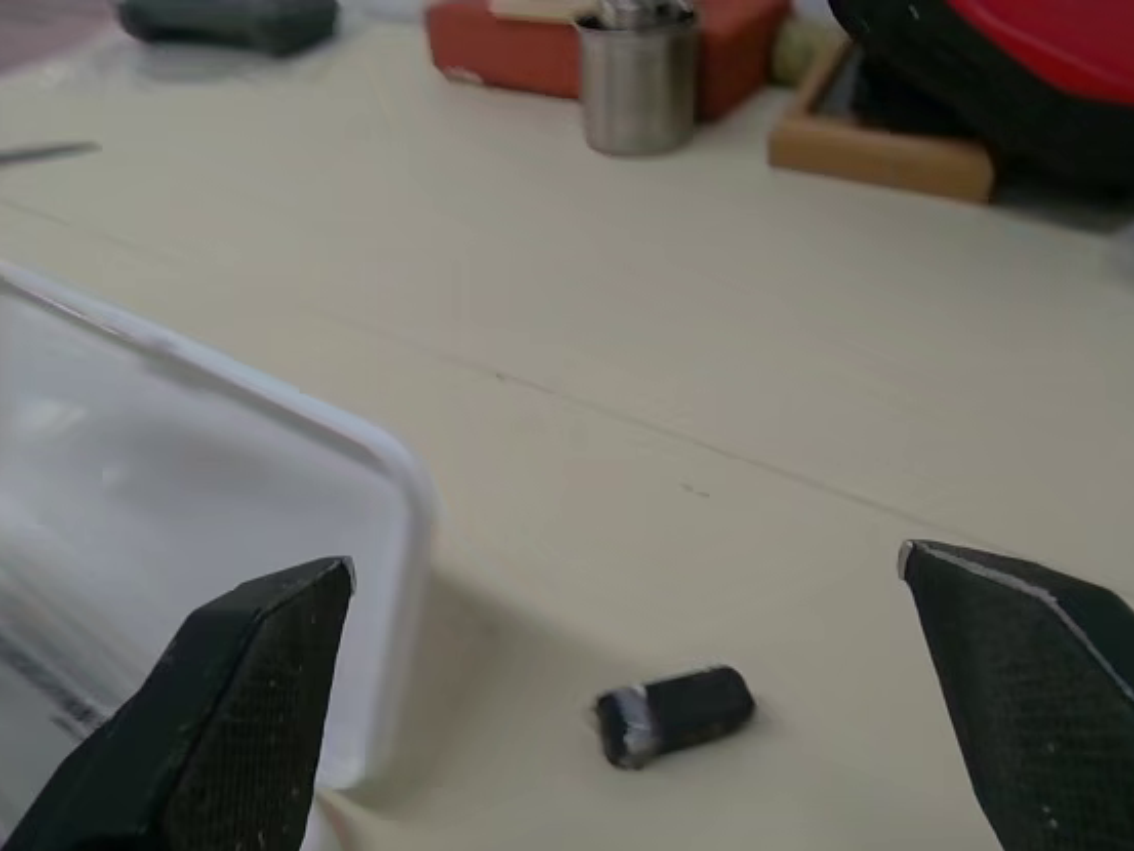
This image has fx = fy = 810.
- please estimate depth for the small dark cylinder at x=675, y=718
1: 21 centimetres
2: 10 centimetres
- 1
- Actual length of the small dark cylinder at x=675, y=718, please.
1: 9 centimetres
2: 4 centimetres
- 2
- Any idea how wide the small dark cylinder at x=675, y=718 is?
- 2 centimetres
